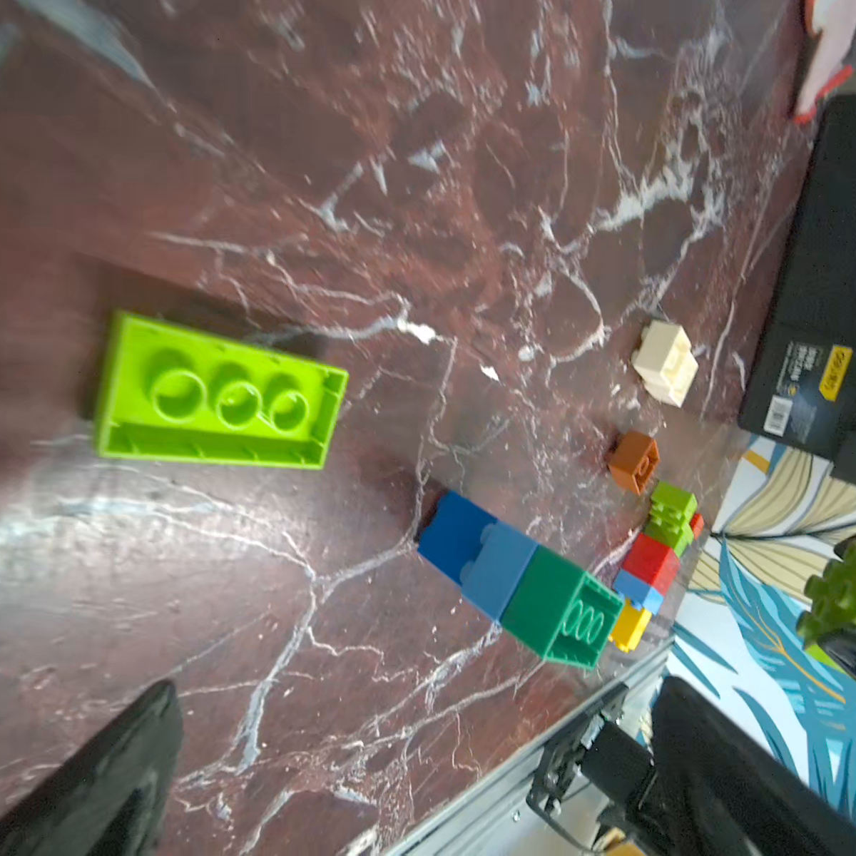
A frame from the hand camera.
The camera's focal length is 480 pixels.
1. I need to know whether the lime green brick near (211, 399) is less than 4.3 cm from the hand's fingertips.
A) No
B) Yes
A) No
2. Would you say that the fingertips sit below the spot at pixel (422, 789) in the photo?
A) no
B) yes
A) no
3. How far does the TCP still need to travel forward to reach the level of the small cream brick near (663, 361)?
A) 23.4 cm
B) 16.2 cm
A) 23.4 cm
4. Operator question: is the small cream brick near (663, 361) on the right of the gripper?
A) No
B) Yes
B) Yes
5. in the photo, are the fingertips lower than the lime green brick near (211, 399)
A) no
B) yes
B) yes
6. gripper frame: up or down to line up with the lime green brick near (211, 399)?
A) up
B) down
A) up
